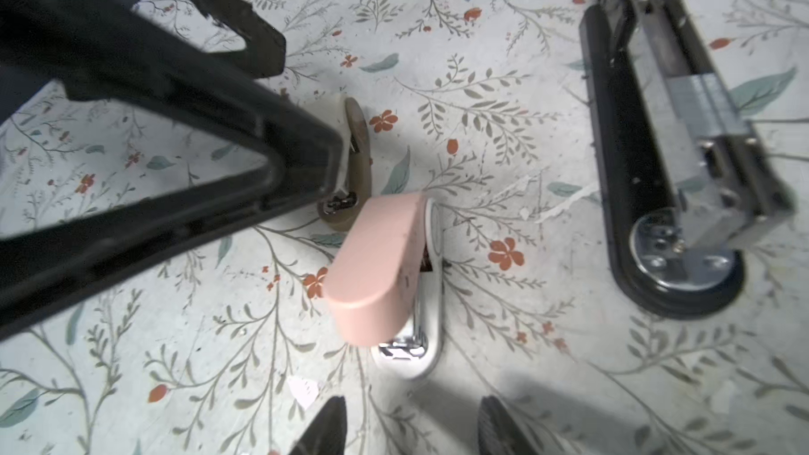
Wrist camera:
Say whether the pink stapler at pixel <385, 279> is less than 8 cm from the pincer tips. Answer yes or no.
yes

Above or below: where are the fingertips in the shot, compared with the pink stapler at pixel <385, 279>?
below

